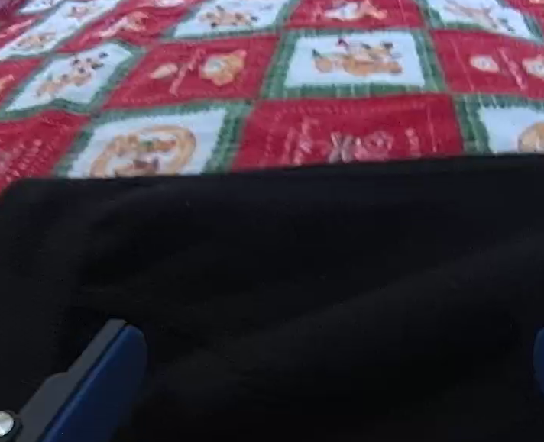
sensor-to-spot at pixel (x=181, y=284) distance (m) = 0.136
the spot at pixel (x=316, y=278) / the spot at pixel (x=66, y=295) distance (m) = 0.077
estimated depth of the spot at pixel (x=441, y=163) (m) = 0.153
